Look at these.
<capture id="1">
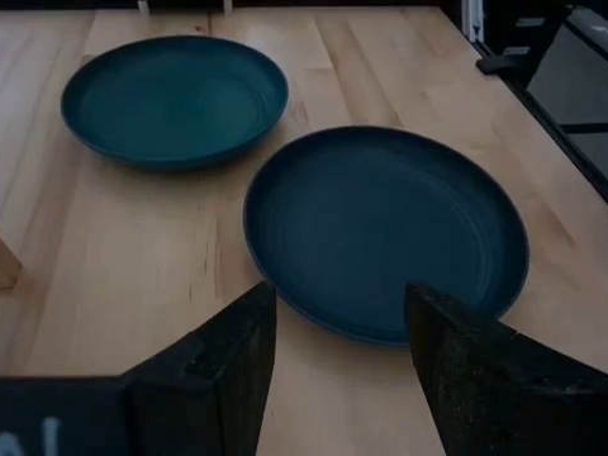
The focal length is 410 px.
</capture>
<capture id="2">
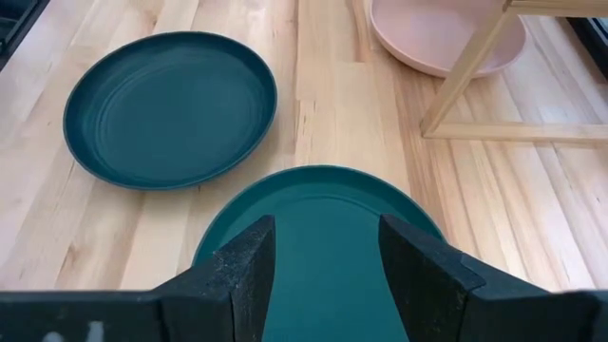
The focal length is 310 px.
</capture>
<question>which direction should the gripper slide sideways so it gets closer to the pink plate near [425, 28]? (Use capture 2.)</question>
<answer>right</answer>
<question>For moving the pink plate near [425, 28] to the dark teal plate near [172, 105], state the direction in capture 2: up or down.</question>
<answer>down</answer>
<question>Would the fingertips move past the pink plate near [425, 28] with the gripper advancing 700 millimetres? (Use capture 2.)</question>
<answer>yep</answer>
